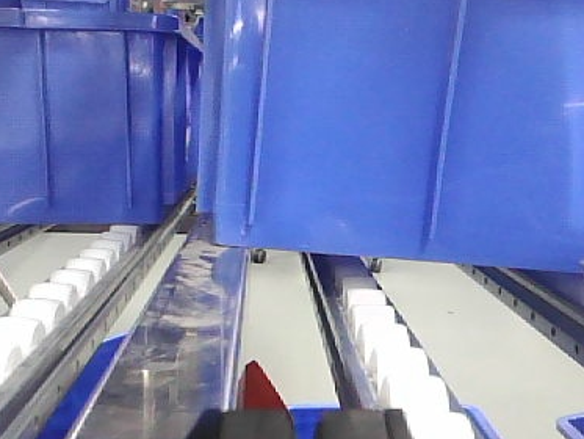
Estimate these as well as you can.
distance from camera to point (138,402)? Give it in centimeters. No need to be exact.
about 25 cm
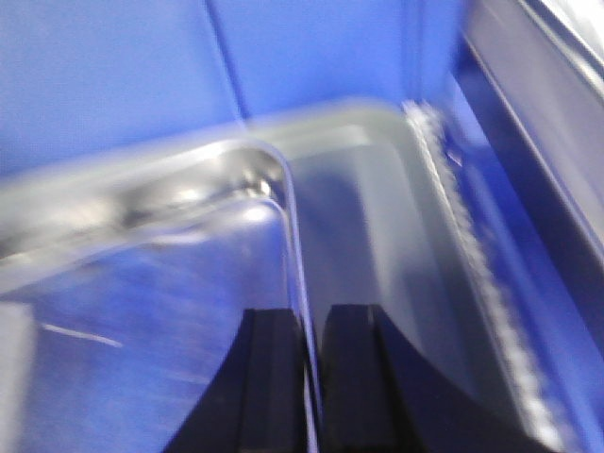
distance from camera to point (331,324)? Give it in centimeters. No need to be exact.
about 10 cm
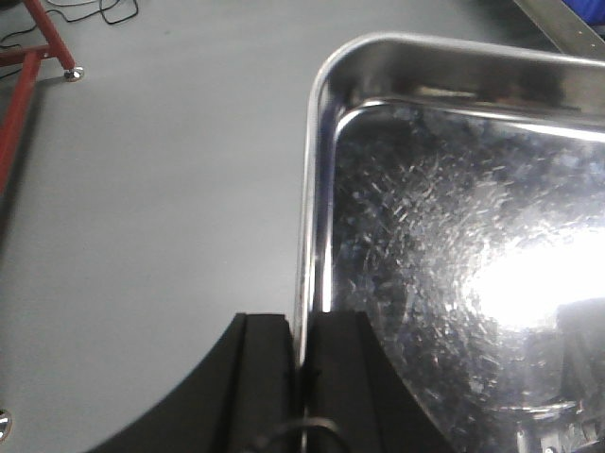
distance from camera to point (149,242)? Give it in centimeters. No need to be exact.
about 143 cm
